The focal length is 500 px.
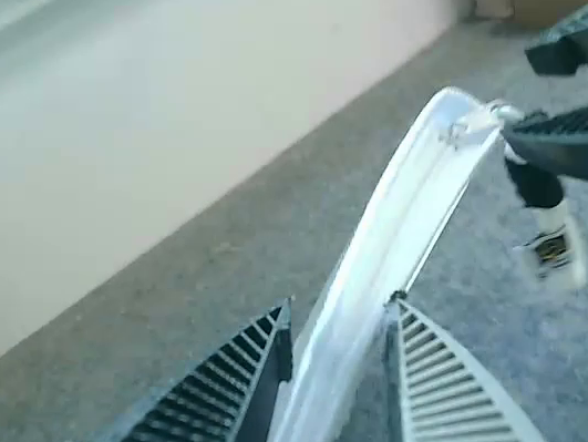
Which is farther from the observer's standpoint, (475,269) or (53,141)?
(53,141)

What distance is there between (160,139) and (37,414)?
27.7cm

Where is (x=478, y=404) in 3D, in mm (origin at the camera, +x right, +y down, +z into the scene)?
(32, 32, 85)

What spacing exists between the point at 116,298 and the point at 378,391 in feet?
0.928

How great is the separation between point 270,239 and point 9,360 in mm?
268

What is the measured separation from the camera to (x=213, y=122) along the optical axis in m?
0.552

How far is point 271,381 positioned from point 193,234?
15.98 inches

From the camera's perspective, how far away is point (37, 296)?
0.512 metres

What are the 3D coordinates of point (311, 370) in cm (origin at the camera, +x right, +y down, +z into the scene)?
(0.5, 4.3, 14.3)

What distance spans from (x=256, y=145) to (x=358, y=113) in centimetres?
12.3

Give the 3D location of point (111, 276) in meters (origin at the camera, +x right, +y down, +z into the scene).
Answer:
(-0.196, 0.059, 0.543)

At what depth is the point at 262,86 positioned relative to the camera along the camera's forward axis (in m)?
0.569

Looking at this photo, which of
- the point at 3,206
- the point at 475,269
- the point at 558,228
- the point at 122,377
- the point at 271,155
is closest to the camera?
the point at 558,228

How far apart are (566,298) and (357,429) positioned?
0.145 m

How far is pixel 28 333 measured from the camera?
1.690ft

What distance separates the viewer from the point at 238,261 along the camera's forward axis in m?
0.442

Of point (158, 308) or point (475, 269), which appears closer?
point (475, 269)

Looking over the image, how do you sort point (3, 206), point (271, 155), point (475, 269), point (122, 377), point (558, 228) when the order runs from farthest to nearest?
point (271, 155) > point (3, 206) > point (122, 377) > point (475, 269) > point (558, 228)

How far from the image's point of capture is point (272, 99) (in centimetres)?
58.0

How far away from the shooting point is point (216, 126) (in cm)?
55.5

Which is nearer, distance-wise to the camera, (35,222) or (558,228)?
(558,228)

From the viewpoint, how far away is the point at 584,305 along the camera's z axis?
0.935 ft

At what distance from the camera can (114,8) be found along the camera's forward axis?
1.529 feet
